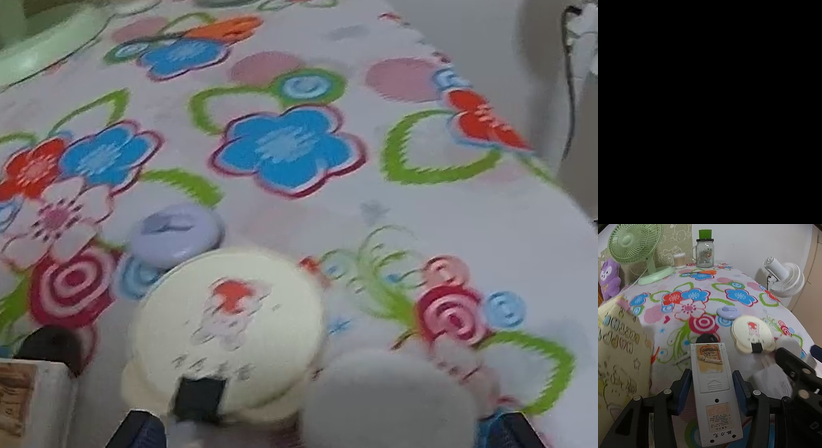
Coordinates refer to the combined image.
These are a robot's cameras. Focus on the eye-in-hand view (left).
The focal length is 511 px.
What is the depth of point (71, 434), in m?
0.168
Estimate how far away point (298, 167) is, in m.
0.255
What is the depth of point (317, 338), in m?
0.180
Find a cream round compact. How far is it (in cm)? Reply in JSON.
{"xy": [231, 323], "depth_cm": 18.5}
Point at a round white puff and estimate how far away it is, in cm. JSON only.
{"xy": [388, 423], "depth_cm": 14.3}
